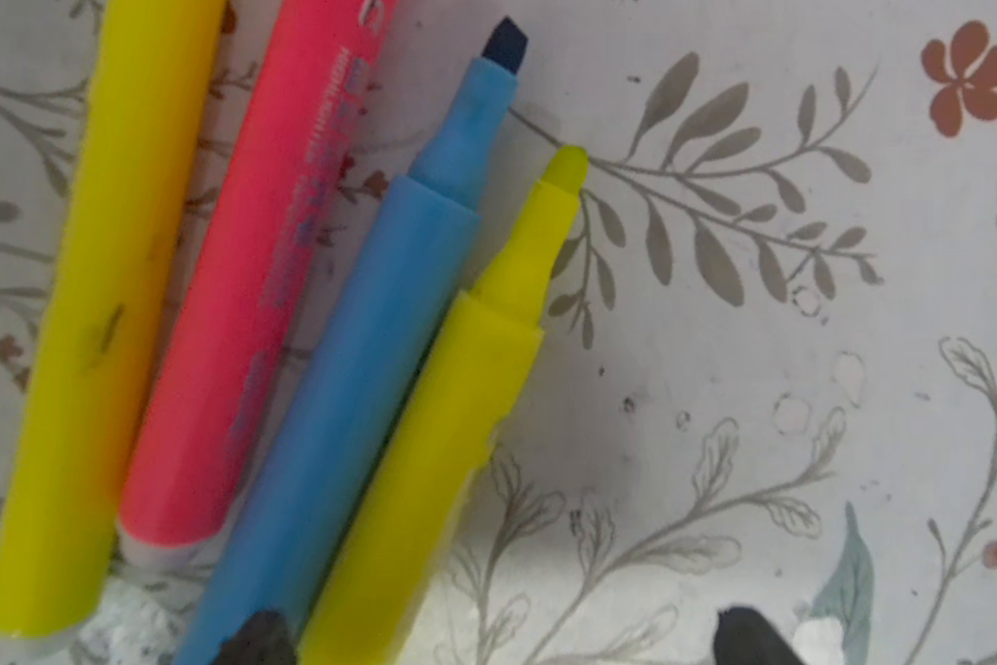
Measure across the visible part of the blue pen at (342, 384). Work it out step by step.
Actual size ≈ 1.5 cm
Opposite edges: (305, 368), (399, 410)
Size in pixels = √((399 − 305)² + (410 − 368)²) = 103 px
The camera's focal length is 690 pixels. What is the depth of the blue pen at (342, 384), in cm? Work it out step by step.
Distance from the camera = focal length × actual size ÷ size in pixels = 690 × 1.5 ÷ 103 = 10.0 cm
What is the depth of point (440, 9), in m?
0.11
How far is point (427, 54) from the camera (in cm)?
11.1
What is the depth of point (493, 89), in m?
0.10
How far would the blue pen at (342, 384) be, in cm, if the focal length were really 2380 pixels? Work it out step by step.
Distance from the camera = focal length × actual size ÷ size in pixels = 2380 × 1.5 ÷ 103 = 34.7 cm
